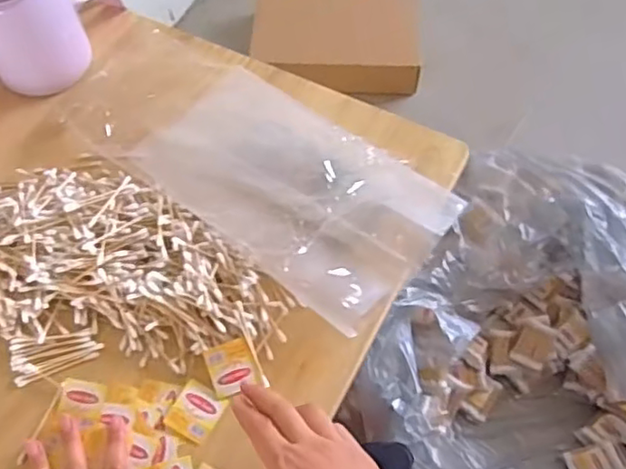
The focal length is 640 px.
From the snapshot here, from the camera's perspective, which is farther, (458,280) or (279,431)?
(458,280)

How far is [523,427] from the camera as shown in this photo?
1.01 m

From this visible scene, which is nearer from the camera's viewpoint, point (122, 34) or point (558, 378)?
point (122, 34)

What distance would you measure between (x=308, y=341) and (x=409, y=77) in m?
0.93

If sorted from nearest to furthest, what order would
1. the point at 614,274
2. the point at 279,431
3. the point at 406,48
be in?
the point at 279,431 → the point at 614,274 → the point at 406,48

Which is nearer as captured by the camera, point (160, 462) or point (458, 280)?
point (160, 462)

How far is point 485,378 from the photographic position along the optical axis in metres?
1.02

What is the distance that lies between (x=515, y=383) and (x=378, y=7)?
83.4cm

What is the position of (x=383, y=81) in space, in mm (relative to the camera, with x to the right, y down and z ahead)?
(151, -328, 1372)

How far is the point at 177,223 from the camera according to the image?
0.59 metres

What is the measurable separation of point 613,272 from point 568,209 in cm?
12.0

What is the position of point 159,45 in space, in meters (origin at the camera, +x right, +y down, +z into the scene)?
(-0.168, -0.208, 0.692)

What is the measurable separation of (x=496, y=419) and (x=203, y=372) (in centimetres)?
64.3

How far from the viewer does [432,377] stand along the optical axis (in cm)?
99.0

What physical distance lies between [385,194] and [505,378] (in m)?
0.57

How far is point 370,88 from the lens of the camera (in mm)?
1382

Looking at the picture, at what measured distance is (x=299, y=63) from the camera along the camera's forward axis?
138.1 centimetres

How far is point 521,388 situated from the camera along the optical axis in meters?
1.03

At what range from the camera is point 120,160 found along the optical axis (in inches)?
24.73

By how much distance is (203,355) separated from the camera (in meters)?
0.54

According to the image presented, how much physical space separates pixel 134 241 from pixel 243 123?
0.17m

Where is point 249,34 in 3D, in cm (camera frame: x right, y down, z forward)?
(-13.5, -42.5, 134.8)

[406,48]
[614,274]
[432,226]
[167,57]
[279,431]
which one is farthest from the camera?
[406,48]
